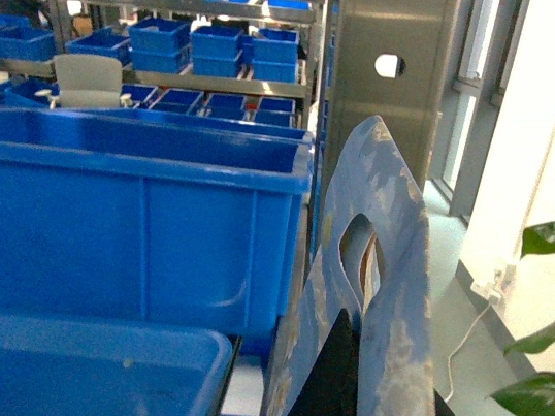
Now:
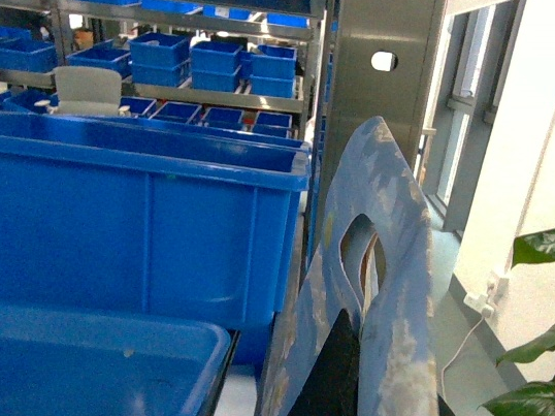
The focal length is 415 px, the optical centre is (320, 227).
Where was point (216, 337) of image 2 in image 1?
[217, 345]
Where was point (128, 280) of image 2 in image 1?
[127, 287]
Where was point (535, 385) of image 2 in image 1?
[545, 376]
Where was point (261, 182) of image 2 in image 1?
[260, 184]
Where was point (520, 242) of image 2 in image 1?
[529, 232]
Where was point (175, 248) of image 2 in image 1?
[174, 253]
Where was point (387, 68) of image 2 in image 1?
[393, 74]
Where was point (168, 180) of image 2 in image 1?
[164, 184]
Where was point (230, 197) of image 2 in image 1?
[229, 201]
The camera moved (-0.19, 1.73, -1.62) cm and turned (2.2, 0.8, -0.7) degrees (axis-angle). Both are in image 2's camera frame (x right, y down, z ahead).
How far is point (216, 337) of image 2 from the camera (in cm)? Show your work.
In image 1: (217, 345)
Lens distortion: small
Corrected for the turn = (217, 345) rotated by (-2.2, -0.8, 0.7) degrees = (208, 362)
Shift in y = 362 - 337 = 25 px
Pixels from centre = 362 - 227 = 135 px
Depth = (focal length * move down - pixels from centre * move ahead) / shift = (415 * 1.73 - 135 * (-1.62)) / 25 = (717.95 - (-218.7)) / 25 = 936.65 / 25 = 37.5 cm
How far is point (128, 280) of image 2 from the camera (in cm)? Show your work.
In image 1: (127, 287)
Lens distortion: small
Corrected for the turn = (127, 287) rotated by (-2.2, -0.8, 0.7) degrees = (118, 301)
Shift in y = 301 - 280 = 21 px
Pixels from centre = 301 - 227 = 74 px
Depth = (focal length * move down - pixels from centre * move ahead) / shift = (415 * 1.73 - 74 * (-1.62)) / 21 = (717.95 - (-119.88)) / 21 = 837.83 / 21 = 39.9 cm
